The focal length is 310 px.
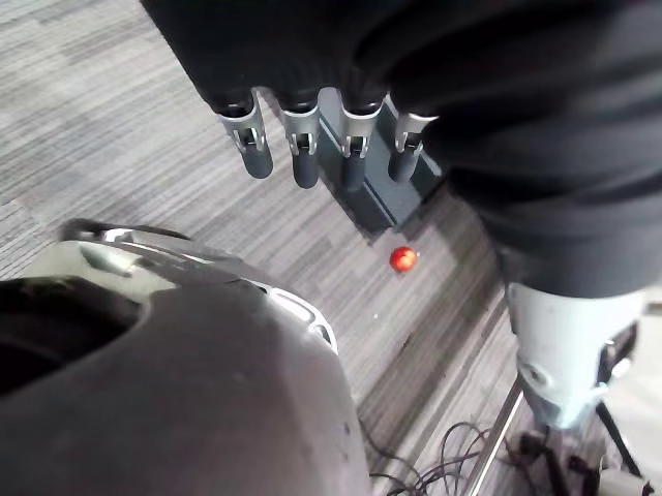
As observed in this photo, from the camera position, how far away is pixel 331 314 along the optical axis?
0.724 metres

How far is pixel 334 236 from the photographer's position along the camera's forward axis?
74.1 cm

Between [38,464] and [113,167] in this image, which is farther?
[113,167]

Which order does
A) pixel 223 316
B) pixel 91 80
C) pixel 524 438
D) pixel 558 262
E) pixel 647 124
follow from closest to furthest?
1. pixel 647 124
2. pixel 558 262
3. pixel 223 316
4. pixel 91 80
5. pixel 524 438

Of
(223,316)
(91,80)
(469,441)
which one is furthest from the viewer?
(469,441)

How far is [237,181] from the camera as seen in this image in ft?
2.090

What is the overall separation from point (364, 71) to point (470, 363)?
0.992 meters

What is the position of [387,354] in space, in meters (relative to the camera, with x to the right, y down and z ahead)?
(0.116, 0.243, 0.786)

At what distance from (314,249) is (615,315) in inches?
25.74

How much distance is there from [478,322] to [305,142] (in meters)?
0.939

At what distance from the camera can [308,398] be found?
0.118 meters

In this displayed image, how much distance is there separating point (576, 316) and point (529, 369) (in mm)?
31

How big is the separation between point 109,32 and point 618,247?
753mm

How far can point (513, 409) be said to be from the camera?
0.775m

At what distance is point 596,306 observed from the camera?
0.072 metres

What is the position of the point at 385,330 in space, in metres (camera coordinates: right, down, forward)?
(0.111, 0.182, 0.788)

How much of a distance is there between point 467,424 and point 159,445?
100.8cm

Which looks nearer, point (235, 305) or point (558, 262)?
point (558, 262)

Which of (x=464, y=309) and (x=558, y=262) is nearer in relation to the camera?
(x=558, y=262)

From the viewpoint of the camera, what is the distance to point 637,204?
54 millimetres

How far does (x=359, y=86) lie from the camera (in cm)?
8.3

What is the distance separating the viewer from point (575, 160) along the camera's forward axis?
5.0 centimetres

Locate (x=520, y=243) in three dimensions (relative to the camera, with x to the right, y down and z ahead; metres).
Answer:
(0.039, -0.003, 0.068)
